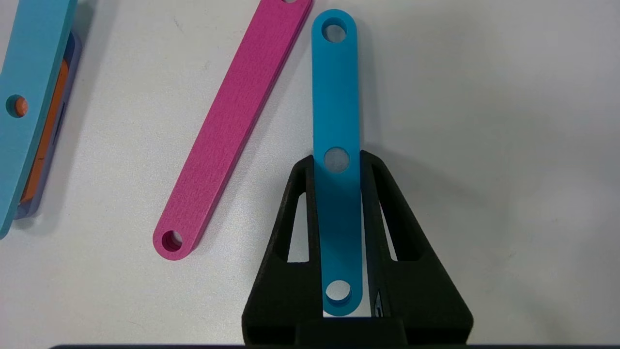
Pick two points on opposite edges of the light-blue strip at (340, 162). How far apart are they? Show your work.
Real size ≈ 1.8 cm
Opposite edges: (314, 163), (359, 162)
Apparent size = √((359 - 314)² + (163 - 162)²) = 45 px
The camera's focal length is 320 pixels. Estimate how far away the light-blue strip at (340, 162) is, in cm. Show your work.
Depth = focal length · real size / apparent size = 320 · 1.8 / 45 = 12.8 cm
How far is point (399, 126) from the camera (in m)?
0.131
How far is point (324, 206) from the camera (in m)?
0.125
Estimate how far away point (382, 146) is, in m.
0.132
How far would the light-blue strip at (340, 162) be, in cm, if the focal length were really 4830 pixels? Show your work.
Depth = focal length · real size / apparent size = 4830 · 1.8 / 45 = 193.2 cm
